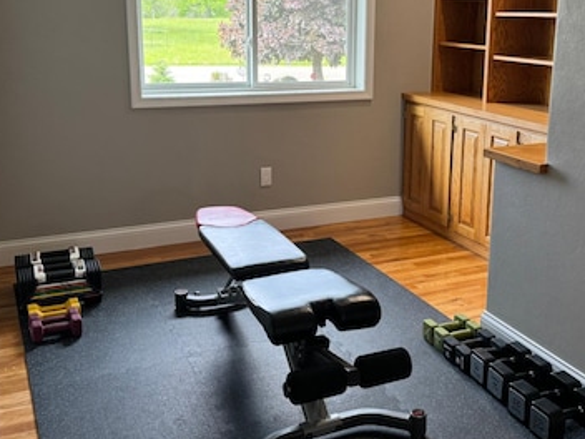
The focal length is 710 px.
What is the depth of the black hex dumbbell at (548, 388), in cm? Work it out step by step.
Endpoints: (505, 404), (579, 381)
True span ≈ 26.7 cm
Apparent span = √((579 − 505)² + (404 − 381)²) = 77 px
Depth = focal length × true span / apparent span = 710 × 26.7 / 77 = 246.2 cm
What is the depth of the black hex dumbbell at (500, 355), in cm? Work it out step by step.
Endpoints: (470, 376), (521, 345)
True span ≈ 22.6 cm
Apparent span = √((521 − 470)² + (376 − 345)²) = 60 px
Depth = focal length × true span / apparent span = 710 × 22.6 / 60 = 267.4 cm
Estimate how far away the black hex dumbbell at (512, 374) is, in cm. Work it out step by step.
Endpoints: (486, 388), (549, 364)
True span ≈ 24.7 cm
Apparent span = √((549 − 486)² + (388 − 364)²) = 67 px
Depth = focal length × true span / apparent span = 710 × 24.7 / 67 = 261.7 cm
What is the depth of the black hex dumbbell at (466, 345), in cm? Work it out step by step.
Endpoints: (480, 329), (449, 361)
True span ≈ 17.9 cm
Apparent span = √((480 − 449)² + (361 − 329)²) = 45 px
Depth = focal length × true span / apparent span = 710 × 17.9 / 45 = 282.4 cm
